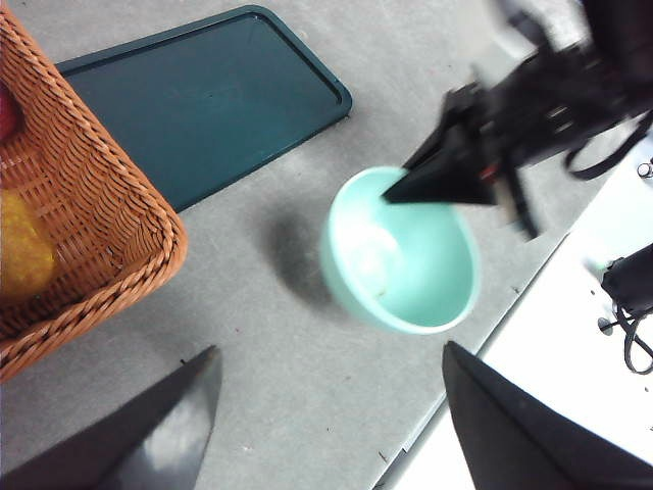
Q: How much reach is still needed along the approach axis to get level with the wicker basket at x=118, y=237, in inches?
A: 7.7 in along the approach axis.
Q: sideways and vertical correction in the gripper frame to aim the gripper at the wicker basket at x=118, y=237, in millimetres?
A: The gripper should go 149 mm to the left and 36 mm down.
